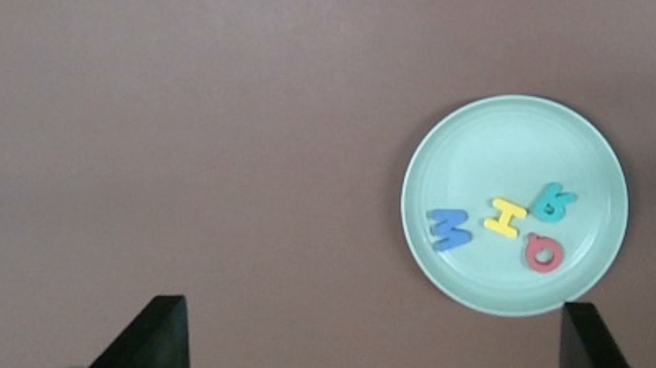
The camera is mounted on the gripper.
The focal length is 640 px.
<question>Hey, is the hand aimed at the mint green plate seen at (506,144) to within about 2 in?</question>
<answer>No.</answer>
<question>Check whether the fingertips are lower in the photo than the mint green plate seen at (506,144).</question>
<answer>Yes.</answer>
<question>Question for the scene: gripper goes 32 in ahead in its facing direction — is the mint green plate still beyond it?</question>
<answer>No.</answer>
